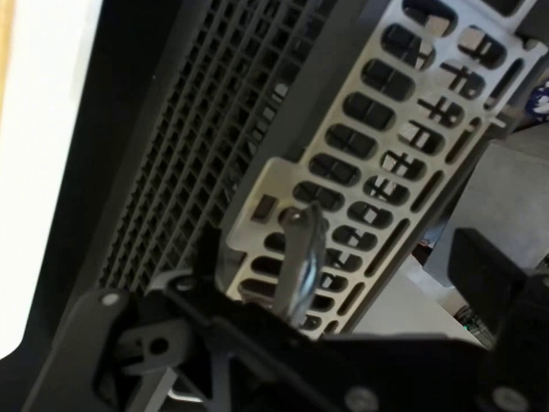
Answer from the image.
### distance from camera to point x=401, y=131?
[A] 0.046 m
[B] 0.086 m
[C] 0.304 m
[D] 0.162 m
[D]

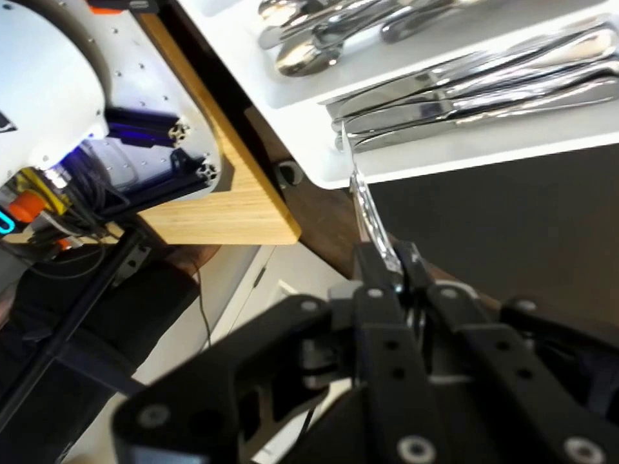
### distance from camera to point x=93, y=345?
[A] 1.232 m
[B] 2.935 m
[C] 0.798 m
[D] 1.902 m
[A]

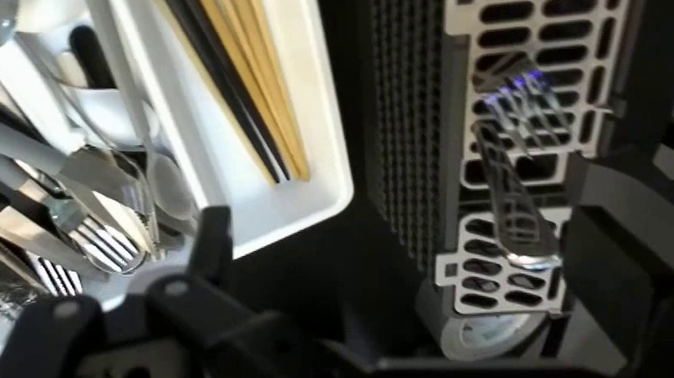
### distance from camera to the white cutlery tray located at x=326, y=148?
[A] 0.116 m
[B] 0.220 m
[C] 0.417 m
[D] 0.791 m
[C]

